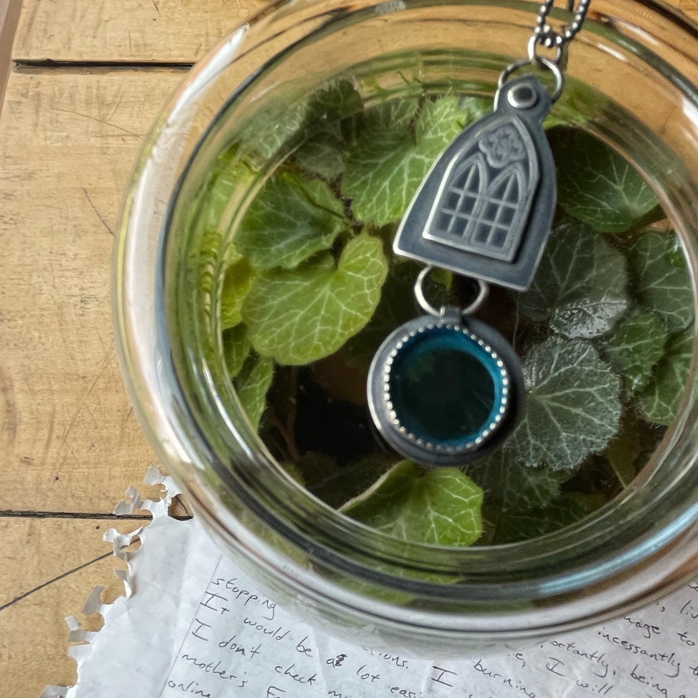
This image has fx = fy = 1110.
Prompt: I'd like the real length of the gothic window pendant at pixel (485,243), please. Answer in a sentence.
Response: It comes to about 2.1 inches.

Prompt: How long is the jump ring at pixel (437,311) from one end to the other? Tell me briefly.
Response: Around 0.4 inches long.

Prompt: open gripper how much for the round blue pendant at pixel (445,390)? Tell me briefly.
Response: Approximately 0.9 inches.

